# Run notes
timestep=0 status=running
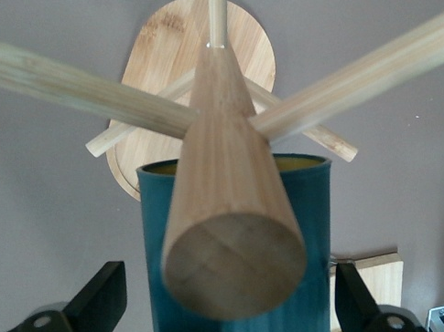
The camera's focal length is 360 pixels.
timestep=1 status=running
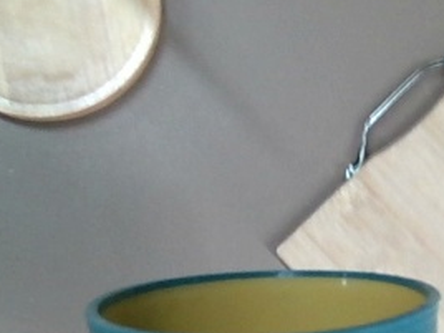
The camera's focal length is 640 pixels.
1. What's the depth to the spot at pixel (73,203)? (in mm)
395 mm or so.
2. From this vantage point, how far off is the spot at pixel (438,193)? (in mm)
Maybe 368 mm.
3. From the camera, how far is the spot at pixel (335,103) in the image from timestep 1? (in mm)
Approximately 397 mm.
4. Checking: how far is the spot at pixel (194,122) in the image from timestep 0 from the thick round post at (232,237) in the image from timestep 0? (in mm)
Approximately 48 mm.
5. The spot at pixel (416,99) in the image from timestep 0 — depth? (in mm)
I'd estimate 349 mm.
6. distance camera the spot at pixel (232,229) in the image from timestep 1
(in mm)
About 387 mm from the camera.
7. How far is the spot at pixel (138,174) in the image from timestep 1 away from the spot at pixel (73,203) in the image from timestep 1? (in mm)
Around 41 mm, point to point.
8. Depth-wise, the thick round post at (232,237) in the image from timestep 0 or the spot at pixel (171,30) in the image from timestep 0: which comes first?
The thick round post at (232,237) in the image from timestep 0, I think.
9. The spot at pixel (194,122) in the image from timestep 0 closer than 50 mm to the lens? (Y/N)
N
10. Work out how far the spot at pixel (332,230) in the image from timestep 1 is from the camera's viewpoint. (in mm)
Somewhere near 368 mm.
